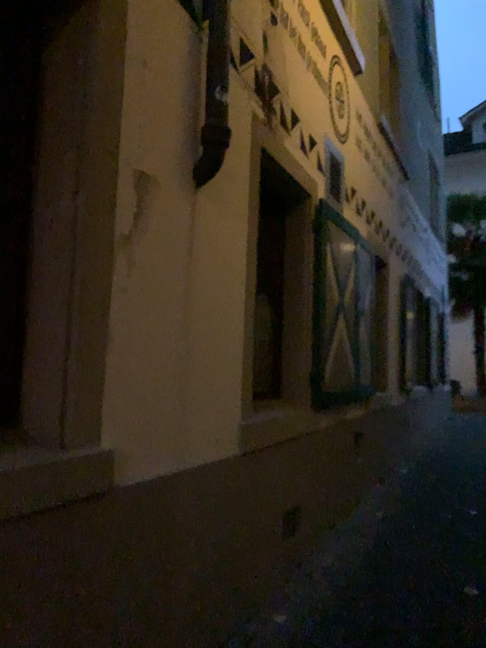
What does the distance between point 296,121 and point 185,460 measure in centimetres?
244

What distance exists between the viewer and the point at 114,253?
189 centimetres

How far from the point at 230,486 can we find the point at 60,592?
45.4 inches

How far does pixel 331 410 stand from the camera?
4.20 m

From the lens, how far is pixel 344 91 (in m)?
4.84

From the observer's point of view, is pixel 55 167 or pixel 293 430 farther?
pixel 293 430

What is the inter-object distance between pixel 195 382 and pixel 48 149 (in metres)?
1.12

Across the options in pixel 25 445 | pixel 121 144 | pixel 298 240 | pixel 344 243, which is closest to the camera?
pixel 25 445

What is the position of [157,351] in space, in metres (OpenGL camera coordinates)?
(-0.33, -0.14, -2.12)

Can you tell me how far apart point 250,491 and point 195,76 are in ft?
6.66

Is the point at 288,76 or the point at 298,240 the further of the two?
the point at 298,240

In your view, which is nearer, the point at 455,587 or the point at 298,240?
the point at 455,587

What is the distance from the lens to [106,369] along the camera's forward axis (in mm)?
1855

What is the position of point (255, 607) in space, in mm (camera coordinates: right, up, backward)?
(71, -1510, -2830)

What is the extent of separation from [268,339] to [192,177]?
1.86 metres

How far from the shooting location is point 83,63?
1789 mm

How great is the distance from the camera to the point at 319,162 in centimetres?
409

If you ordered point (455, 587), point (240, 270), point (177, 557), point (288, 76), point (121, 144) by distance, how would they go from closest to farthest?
point (121, 144) → point (177, 557) → point (240, 270) → point (455, 587) → point (288, 76)

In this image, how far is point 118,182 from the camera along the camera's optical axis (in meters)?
1.92

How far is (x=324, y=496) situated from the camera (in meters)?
4.03

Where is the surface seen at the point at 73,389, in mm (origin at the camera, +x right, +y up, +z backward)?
(-537, -232, -1736)

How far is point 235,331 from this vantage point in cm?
274

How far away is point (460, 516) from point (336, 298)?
86.3 inches
